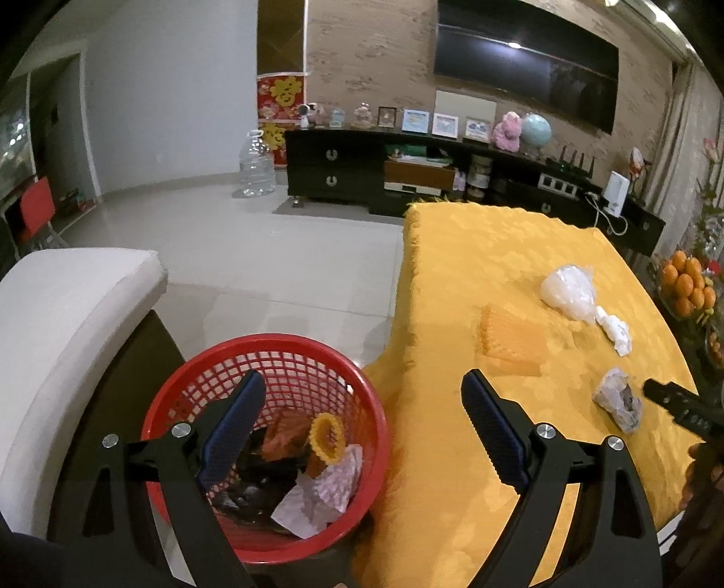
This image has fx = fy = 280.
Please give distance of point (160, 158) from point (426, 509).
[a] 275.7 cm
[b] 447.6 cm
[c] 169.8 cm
a

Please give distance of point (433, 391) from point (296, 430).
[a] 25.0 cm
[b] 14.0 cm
b

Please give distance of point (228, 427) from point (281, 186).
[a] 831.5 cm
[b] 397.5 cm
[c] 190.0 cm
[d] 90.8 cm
c

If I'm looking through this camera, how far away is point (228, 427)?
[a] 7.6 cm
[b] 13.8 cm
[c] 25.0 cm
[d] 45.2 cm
a

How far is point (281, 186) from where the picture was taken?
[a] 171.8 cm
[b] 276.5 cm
a

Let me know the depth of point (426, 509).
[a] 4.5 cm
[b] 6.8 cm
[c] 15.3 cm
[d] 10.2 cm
c

